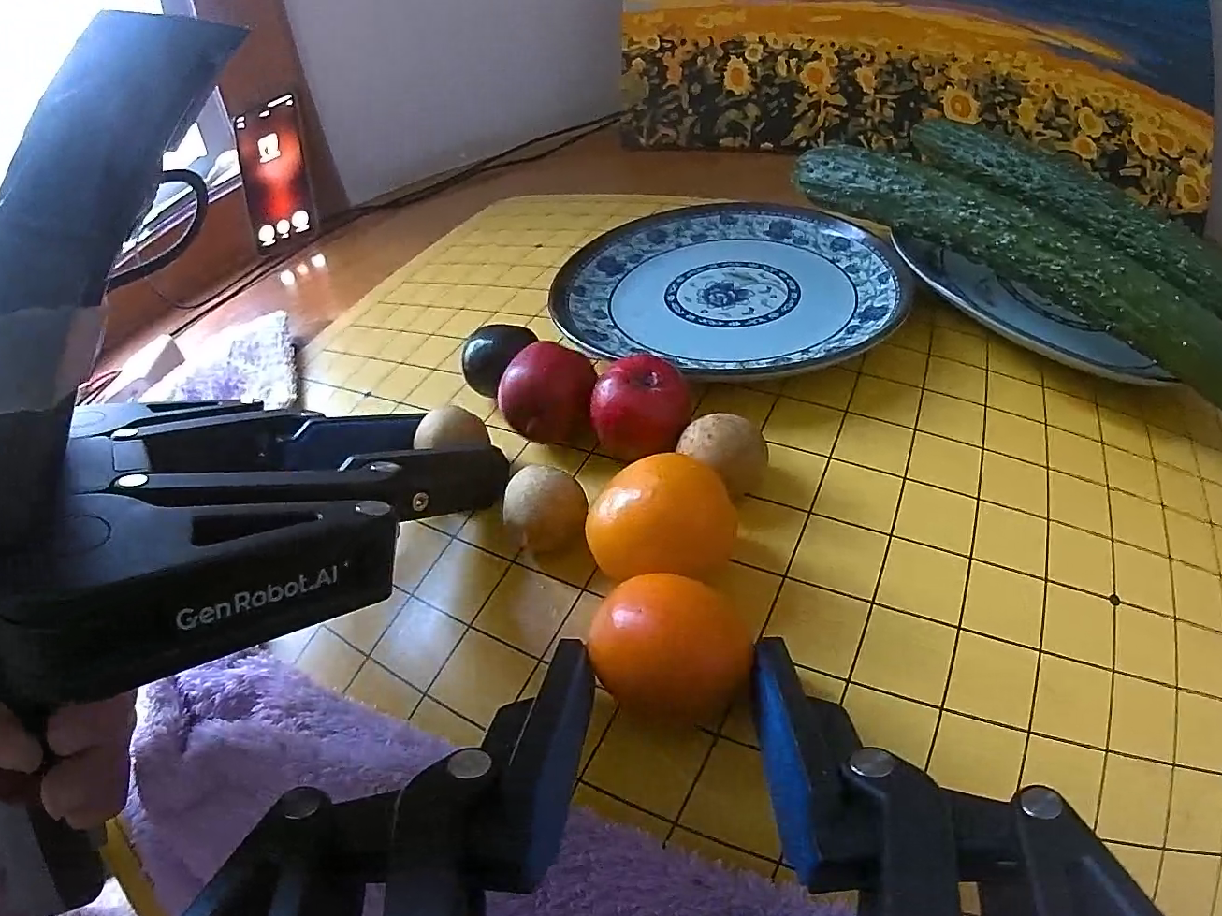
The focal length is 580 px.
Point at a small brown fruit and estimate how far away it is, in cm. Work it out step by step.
Position in the image: (727, 442)
Edges: (695, 420), (761, 477)
Apparent size = √((761 - 695)² + (477 - 420)²) = 87 px
Actual size ≈ 2.3 cm
Depth = focal length × actual size / apparent size = 580 × 2.3 / 87 = 15.3 cm
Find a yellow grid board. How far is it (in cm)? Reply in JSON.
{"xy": [1028, 569], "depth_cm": 13.6}
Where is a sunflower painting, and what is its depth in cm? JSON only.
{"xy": [847, 49], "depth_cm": 31.3}
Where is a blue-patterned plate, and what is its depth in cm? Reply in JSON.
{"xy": [727, 290], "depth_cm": 22.9}
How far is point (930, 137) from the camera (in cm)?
25.5
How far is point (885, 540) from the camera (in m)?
0.148
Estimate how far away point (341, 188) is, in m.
0.451
